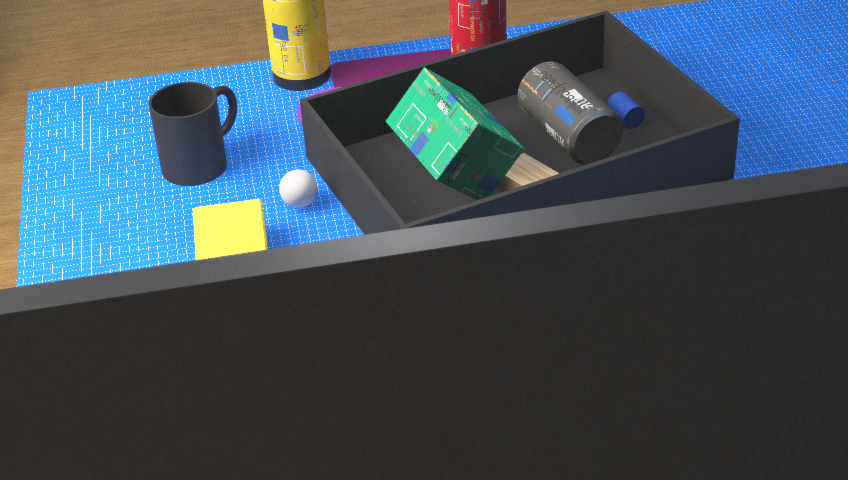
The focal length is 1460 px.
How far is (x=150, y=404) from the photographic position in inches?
30.29

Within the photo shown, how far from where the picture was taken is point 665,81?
5.210 ft

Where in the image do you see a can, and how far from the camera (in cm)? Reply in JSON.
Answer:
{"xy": [570, 113], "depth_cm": 153.1}

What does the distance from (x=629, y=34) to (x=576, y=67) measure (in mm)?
88

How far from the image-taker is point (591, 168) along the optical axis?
1431 mm

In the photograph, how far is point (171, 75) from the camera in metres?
1.751

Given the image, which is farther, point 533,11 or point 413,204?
point 533,11

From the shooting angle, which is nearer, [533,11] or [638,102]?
[638,102]

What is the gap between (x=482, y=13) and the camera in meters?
1.650

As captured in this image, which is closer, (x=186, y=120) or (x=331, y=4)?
(x=186, y=120)

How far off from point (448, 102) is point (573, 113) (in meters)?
0.137

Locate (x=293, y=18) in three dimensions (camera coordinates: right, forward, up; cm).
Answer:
(-14.8, 165.0, 25.1)

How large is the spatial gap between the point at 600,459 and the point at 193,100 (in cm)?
85.2

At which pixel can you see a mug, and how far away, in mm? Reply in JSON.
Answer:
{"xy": [193, 135], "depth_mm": 1530}

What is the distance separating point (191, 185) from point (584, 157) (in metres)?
0.421

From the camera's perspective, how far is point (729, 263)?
2.572 feet

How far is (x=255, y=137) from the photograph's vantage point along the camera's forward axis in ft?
5.368

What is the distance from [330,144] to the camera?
1.498m

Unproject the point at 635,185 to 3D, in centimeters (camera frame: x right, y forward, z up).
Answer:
(21.3, 147.2, 5.5)
